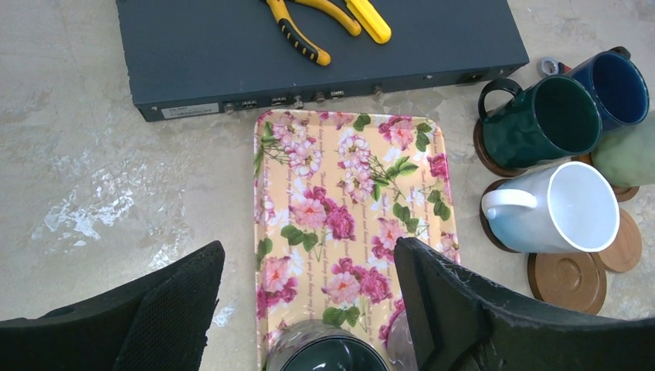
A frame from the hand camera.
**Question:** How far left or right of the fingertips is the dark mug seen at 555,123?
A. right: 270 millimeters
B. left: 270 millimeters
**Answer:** A

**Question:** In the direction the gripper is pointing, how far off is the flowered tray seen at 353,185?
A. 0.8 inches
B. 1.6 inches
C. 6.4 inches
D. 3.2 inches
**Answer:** C

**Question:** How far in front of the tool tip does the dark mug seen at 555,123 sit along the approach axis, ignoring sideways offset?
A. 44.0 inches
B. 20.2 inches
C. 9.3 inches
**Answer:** C

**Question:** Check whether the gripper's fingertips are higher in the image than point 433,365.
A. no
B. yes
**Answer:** B

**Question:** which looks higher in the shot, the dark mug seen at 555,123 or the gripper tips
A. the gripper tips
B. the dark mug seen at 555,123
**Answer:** B

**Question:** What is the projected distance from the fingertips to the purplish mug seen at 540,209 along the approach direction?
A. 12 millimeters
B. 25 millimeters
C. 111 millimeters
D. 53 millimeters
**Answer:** C

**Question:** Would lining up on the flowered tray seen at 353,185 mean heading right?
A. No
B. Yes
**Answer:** B

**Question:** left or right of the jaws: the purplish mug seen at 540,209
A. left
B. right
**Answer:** B

